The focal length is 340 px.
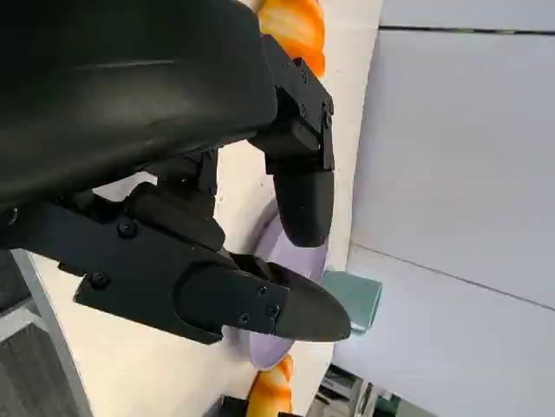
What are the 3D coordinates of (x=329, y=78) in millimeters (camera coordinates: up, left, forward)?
(171, -62, 442)

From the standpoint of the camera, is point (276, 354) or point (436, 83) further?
point (436, 83)

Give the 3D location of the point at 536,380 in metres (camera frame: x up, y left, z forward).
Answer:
(-0.322, -0.480, 0.637)

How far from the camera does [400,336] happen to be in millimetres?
785

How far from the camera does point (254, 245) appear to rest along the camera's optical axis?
352 millimetres

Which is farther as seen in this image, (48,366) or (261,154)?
(48,366)

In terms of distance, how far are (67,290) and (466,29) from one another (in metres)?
0.598

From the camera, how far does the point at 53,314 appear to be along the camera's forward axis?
165 mm

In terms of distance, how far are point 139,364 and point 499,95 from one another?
58.2 cm

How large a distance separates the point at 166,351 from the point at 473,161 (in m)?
0.543

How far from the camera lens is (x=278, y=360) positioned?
1.355 feet

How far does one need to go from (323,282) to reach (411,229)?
0.694 feet

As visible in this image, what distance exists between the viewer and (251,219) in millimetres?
333

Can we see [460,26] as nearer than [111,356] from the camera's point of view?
No

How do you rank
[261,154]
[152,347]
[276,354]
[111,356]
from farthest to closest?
[276,354], [261,154], [152,347], [111,356]

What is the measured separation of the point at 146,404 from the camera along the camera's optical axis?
9.63 inches

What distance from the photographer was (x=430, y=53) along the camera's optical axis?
0.541 metres

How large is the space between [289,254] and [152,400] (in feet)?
0.735

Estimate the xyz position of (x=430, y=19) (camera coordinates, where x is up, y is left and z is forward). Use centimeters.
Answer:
(29.5, -23.0, 52.3)

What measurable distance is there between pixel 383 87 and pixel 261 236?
39.6 cm

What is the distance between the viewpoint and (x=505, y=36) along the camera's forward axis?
0.484 metres

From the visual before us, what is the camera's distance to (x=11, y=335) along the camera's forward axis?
86.2cm

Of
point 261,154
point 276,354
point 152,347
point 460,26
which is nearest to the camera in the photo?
point 152,347
